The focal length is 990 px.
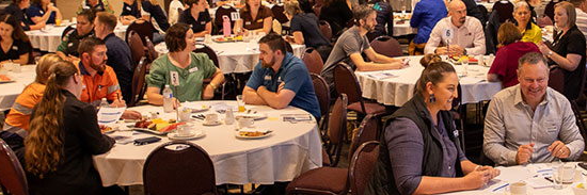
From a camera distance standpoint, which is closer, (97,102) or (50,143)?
(50,143)

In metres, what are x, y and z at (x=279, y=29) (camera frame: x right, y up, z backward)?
(-0.18, 0.89, -13.07)

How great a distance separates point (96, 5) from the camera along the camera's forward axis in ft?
48.3

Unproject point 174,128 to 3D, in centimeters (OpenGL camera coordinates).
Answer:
(-76, -20, -656)

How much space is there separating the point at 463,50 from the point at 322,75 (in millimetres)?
1490

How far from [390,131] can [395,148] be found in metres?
0.09

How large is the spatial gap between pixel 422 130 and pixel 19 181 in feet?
7.79

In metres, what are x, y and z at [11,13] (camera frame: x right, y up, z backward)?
(-3.51, 1.05, -13.04)

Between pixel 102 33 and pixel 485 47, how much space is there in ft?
12.0

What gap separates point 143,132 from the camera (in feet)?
21.5

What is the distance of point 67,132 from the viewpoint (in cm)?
582

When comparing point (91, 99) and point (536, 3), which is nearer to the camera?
point (91, 99)

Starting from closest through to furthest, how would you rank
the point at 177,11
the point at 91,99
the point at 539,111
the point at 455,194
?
1. the point at 455,194
2. the point at 539,111
3. the point at 91,99
4. the point at 177,11

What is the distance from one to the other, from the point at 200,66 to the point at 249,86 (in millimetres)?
752

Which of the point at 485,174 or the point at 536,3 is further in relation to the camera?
the point at 536,3

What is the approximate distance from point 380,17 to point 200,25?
2245 millimetres

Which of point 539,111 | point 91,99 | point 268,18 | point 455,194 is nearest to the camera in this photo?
point 455,194

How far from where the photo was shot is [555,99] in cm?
559

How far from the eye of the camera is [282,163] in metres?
6.19

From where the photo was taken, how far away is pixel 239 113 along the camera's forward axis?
6.90 meters

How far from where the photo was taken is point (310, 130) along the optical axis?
21.1 feet

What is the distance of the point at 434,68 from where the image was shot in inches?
192

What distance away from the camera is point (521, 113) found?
219 inches
